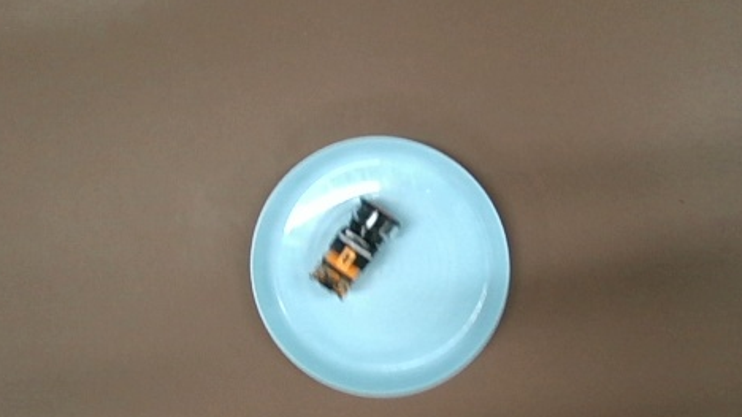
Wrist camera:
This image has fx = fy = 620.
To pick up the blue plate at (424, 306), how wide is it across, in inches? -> 7.3 inches
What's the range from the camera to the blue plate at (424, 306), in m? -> 0.454 meters
